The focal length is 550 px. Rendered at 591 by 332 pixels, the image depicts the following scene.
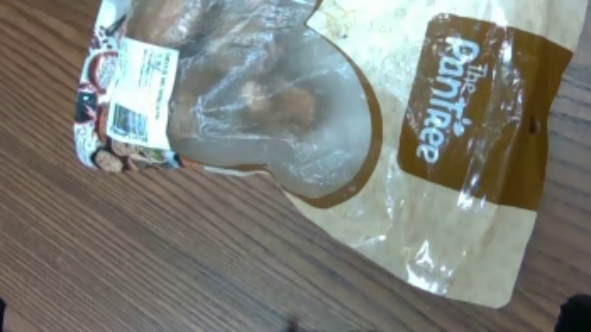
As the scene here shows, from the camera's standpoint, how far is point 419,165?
8.97 inches

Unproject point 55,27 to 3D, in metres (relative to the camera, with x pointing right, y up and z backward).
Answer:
(-0.135, 0.078, -0.302)

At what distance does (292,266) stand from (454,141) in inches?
4.12

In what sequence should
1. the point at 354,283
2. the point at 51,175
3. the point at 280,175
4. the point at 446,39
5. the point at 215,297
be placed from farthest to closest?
the point at 51,175
the point at 215,297
the point at 354,283
the point at 280,175
the point at 446,39

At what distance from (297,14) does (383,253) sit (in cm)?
10.8

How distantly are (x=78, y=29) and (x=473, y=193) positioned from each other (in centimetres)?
22.3

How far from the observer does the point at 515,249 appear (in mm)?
232

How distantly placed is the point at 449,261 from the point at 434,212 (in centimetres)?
2.1

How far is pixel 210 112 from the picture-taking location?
0.797ft

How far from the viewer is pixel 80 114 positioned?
274 millimetres

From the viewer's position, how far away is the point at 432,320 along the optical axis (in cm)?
26.3

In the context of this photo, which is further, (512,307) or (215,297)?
(215,297)

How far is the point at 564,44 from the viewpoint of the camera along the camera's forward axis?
0.737ft

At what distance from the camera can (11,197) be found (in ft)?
1.053

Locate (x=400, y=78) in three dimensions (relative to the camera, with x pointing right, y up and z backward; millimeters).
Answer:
(44, 37, -228)

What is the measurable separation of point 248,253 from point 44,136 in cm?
13.6

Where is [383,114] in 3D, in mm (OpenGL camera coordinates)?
(37, 22, -231)

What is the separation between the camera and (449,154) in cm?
22.6

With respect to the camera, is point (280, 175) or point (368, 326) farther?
point (368, 326)

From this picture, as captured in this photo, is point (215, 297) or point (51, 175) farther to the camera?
point (51, 175)

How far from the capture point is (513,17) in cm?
21.4

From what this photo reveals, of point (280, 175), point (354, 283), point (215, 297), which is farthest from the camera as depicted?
point (215, 297)

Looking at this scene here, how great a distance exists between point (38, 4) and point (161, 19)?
0.109 meters
